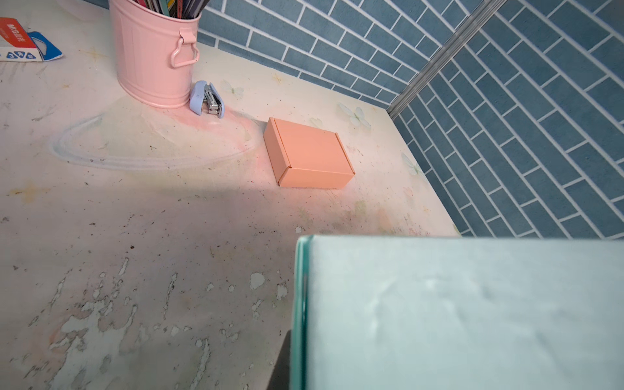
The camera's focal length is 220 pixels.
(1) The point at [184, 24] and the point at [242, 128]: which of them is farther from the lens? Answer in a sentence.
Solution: The point at [242, 128] is farther.
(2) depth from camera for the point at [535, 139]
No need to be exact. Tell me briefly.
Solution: Looks like 56 centimetres.
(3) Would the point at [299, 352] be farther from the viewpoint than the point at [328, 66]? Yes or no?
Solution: No.
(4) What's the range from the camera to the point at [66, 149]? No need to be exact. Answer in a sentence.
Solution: The point at [66, 149] sits about 24 centimetres away.
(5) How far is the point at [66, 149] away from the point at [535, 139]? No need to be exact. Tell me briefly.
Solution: About 91 centimetres, straight-line.
